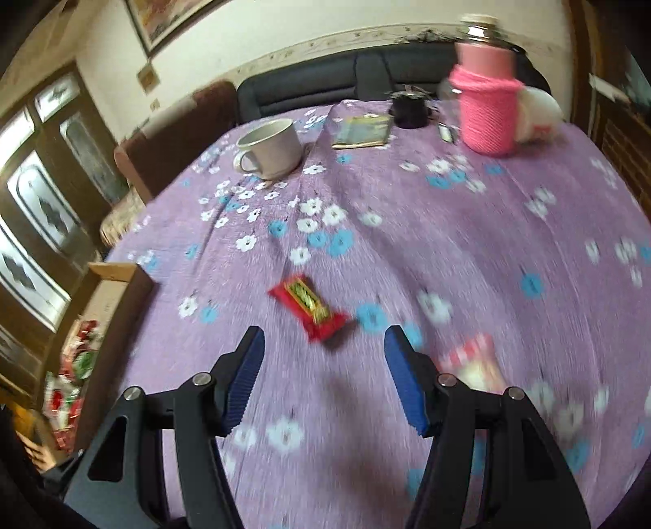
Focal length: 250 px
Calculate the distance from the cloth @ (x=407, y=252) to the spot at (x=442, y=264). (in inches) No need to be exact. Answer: 1 in or so.
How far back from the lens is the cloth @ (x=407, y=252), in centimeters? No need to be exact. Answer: Around 18 cm.
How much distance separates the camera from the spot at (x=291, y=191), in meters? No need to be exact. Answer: About 0.29 m from the camera.
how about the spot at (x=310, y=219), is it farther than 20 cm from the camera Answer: Yes
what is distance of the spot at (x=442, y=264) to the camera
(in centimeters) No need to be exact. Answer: I'd say 17 cm.
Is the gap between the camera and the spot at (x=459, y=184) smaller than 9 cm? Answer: No
